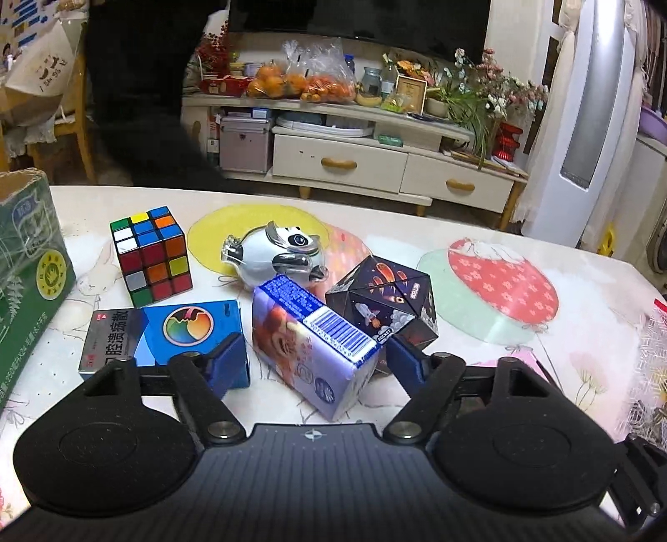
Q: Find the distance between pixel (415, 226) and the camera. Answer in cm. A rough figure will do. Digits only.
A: 33
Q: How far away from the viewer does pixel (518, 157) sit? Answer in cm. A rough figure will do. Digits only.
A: 122
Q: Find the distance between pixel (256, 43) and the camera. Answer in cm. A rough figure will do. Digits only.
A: 111
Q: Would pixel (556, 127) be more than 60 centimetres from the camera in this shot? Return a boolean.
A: true
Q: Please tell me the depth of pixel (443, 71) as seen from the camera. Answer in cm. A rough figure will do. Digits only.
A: 110
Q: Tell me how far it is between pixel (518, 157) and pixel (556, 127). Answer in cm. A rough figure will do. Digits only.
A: 33
